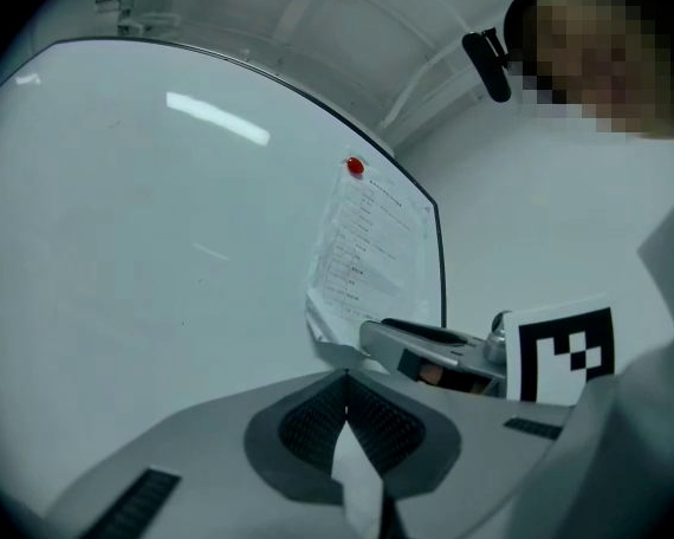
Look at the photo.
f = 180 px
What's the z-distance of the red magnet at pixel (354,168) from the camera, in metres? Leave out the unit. 0.251
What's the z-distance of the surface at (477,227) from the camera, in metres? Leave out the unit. 0.882
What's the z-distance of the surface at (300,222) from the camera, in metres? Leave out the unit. 0.179
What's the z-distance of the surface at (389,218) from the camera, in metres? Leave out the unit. 0.271
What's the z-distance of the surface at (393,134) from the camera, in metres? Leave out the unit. 1.502
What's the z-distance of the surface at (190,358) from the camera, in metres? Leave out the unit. 0.098
